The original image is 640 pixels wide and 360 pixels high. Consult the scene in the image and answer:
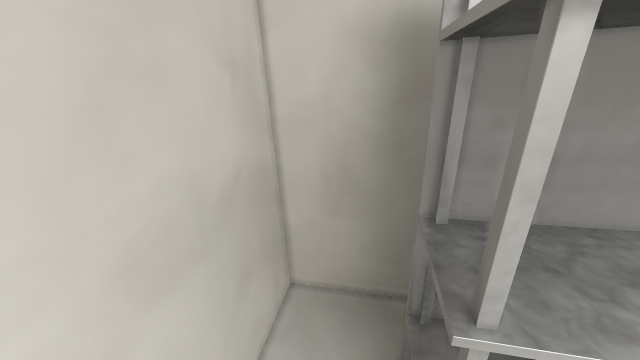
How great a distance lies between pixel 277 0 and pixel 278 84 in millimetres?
358

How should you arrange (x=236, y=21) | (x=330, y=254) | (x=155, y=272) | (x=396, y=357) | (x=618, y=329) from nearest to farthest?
(x=618, y=329) < (x=155, y=272) < (x=236, y=21) < (x=396, y=357) < (x=330, y=254)

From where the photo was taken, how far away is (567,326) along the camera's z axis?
1.653 ft

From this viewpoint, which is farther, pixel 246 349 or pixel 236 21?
pixel 246 349

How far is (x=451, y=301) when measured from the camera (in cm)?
57.2

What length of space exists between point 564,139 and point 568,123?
0.153 ft

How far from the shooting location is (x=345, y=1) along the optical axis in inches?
42.31

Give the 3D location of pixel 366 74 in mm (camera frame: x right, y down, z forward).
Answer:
(219, -497, 1166)

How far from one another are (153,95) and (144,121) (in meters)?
0.08

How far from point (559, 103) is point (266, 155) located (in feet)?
3.78

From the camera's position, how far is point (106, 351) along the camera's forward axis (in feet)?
1.80

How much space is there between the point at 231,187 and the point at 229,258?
290 mm

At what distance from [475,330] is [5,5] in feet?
3.26

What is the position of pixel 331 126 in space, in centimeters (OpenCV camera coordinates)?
(6.0, -28.0, 129.4)

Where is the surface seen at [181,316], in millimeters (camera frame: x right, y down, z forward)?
(-427, 421, 764)

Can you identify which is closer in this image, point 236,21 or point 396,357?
point 236,21

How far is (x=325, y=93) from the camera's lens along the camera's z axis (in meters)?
1.24

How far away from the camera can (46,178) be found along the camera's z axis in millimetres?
437

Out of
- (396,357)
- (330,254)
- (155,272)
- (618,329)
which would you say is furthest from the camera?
(330,254)

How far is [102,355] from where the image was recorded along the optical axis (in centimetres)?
54.1

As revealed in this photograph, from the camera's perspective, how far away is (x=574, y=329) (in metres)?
0.50

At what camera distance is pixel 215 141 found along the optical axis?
0.89 metres

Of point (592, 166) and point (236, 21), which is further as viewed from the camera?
point (236, 21)
